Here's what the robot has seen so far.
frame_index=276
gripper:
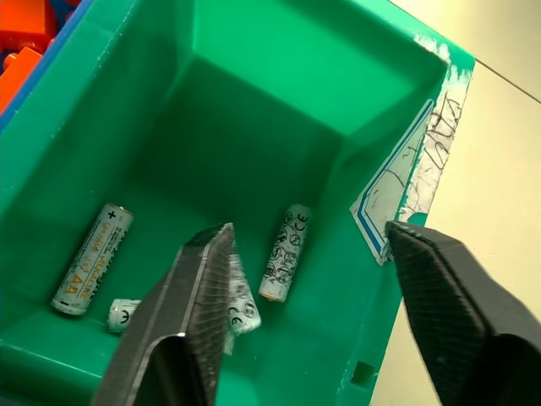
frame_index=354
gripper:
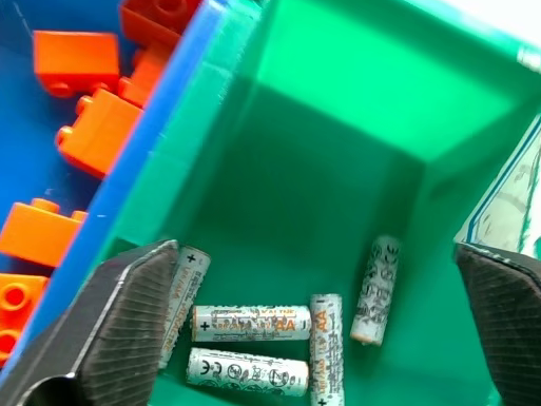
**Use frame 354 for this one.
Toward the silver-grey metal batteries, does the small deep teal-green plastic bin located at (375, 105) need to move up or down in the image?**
down

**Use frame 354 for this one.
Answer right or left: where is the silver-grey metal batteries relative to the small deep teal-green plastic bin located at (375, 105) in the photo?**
left

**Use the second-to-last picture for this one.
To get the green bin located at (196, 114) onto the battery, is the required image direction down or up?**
down

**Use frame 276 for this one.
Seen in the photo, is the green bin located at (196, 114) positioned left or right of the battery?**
right

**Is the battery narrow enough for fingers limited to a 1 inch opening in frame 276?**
yep

